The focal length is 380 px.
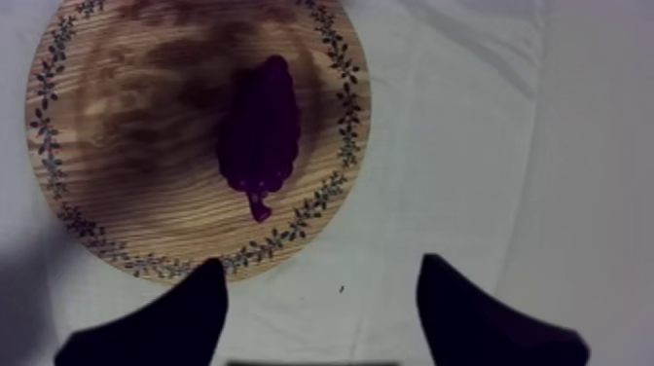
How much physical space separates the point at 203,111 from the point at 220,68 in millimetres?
38

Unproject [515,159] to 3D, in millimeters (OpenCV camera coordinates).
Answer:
(223, -32, 439)

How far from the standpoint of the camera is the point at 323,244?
0.36 meters

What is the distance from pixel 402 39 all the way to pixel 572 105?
9.74 inches

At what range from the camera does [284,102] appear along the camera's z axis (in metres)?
0.28

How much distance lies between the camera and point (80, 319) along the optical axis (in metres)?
0.28

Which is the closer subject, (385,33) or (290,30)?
(290,30)

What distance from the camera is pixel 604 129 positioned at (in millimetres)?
376

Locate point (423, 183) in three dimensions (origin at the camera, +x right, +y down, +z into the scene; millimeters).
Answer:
(91, -1, 393)

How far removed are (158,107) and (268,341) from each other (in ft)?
0.83

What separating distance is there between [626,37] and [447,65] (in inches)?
9.82

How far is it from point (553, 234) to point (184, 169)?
43.6 centimetres

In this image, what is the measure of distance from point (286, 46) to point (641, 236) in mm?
442

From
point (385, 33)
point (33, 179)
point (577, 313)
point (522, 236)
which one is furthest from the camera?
point (522, 236)

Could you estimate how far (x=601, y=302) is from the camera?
0.37m

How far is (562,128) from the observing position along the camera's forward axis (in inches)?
16.51

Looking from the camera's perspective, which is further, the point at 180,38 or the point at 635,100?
the point at 635,100

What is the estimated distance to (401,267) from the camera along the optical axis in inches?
16.11

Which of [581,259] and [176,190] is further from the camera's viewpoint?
[581,259]

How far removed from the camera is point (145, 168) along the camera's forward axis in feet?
0.93

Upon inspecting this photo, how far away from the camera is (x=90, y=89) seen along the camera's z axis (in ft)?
0.81

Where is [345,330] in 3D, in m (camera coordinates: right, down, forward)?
(0.008, 0.163, 0.402)

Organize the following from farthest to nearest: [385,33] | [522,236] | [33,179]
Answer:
[522,236] > [385,33] > [33,179]
